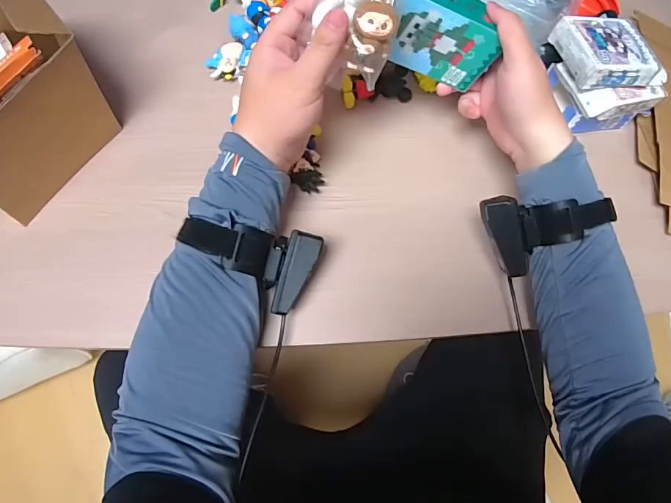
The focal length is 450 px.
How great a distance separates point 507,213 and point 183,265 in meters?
0.267

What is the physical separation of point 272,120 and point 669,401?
1553 millimetres

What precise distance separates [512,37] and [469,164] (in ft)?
0.551

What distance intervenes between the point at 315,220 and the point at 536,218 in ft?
0.665

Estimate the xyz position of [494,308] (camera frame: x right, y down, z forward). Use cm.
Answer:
(15.4, 5.6, 42.0)

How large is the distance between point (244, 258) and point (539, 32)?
0.458 meters

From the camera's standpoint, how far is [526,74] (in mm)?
319

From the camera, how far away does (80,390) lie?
1.041m

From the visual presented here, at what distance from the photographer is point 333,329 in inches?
15.97

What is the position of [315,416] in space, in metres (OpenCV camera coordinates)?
(-0.071, 0.497, 1.307)

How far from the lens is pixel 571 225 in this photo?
1.103 feet

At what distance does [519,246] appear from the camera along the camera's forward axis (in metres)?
0.366

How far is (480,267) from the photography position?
43.0 cm

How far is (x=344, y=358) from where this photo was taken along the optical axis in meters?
1.199

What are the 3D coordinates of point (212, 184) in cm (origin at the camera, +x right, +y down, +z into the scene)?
(-9.5, -5.1, 33.6)

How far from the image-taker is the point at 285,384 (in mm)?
1143

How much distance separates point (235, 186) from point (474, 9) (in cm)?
24.4

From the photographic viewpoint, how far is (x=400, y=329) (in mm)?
410
